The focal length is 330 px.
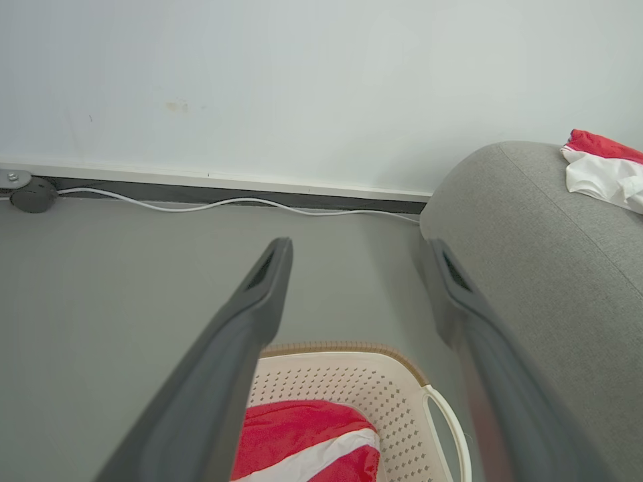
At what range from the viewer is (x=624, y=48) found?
0.543 meters

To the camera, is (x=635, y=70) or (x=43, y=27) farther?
(x=635, y=70)

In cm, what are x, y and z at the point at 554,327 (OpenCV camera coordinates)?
(26.9, 10.1, 35.9)

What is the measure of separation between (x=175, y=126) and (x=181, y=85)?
0.067 m

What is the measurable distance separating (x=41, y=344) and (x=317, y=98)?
1.603 feet

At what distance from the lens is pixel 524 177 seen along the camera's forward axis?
42.6 cm

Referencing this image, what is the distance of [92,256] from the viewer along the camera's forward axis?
48.7 cm

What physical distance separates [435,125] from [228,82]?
374 millimetres

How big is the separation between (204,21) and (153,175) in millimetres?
256

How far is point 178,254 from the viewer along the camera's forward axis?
0.530 m

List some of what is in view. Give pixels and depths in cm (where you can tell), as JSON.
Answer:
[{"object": "grey seat", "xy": [588, 321], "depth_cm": 32.8}, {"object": "dark round plug", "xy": [34, 196], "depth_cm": 49.1}, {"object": "white cable", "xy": [219, 203]}, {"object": "cream basket", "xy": [353, 375], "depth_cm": 38.5}]

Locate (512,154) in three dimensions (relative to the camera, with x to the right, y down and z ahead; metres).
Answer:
(0.280, -0.127, 0.459)

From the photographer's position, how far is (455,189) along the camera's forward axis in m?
0.515

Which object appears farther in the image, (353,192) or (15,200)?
(353,192)

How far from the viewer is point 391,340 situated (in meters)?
0.533

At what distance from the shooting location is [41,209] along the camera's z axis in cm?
50.6

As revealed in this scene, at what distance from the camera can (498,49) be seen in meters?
0.508
